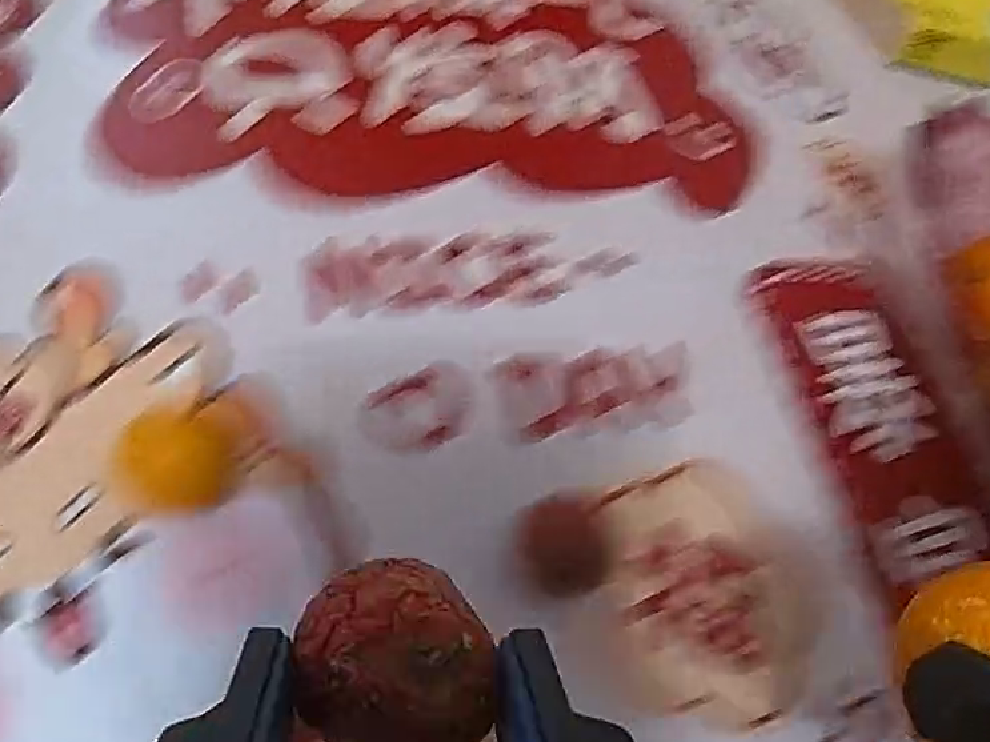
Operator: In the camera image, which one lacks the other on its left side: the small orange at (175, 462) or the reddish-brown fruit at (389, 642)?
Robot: The small orange
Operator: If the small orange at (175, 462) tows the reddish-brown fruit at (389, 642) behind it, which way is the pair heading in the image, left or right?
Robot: Left
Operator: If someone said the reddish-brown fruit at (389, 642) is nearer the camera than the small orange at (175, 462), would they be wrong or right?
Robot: Right
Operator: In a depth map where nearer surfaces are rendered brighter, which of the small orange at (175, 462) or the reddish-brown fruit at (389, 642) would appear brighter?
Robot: The reddish-brown fruit
